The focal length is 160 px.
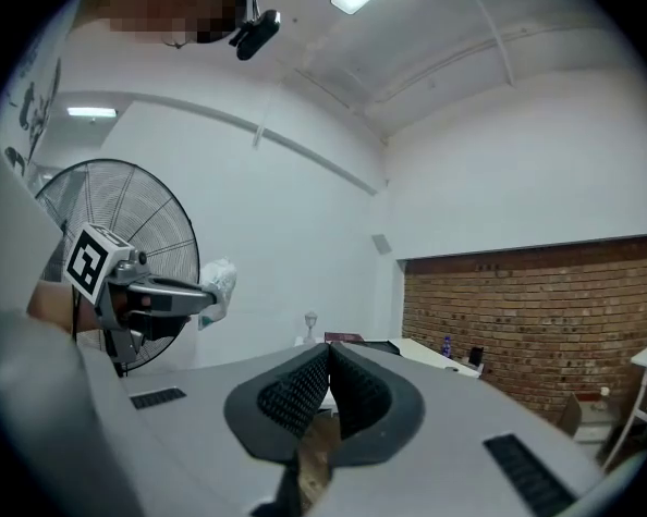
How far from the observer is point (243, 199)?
3.551 feet

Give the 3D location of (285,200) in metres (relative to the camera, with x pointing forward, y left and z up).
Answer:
(1.274, 0.305, 0.467)

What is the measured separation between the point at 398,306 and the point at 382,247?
0.697m

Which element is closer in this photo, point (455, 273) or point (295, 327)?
point (295, 327)

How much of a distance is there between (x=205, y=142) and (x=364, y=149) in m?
1.787

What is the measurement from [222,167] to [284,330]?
50.91 inches

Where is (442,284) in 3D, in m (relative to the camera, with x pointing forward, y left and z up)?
(1.445, -1.216, -0.268)

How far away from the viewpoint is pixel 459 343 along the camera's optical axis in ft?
3.852

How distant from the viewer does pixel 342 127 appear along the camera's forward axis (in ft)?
5.513

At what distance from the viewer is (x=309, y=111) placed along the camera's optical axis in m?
1.426

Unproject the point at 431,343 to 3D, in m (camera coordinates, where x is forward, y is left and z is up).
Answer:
(1.393, -1.110, -0.878)

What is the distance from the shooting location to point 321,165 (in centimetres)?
152.2

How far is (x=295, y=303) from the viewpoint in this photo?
4.050 feet

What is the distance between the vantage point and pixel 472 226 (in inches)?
45.72

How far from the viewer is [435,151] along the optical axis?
4.958ft

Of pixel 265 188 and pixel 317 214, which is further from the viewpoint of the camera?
pixel 317 214

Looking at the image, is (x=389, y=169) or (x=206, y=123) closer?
(x=206, y=123)

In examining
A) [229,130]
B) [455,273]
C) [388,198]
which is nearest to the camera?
[229,130]

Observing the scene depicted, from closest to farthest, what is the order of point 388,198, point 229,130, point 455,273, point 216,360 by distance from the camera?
1. point 216,360
2. point 229,130
3. point 455,273
4. point 388,198

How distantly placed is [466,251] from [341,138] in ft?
5.797

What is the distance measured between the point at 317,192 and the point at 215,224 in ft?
2.991

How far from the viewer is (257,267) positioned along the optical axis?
110.3cm

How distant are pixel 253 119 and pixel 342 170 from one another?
38.47 inches
